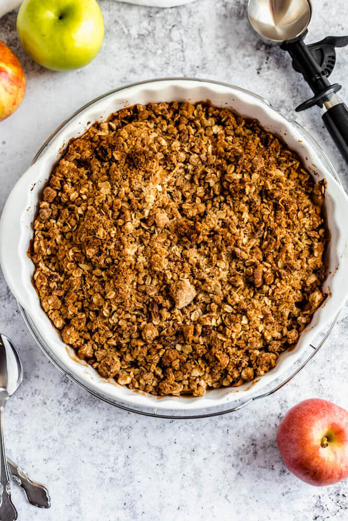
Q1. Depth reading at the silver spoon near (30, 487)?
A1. 69.1 cm

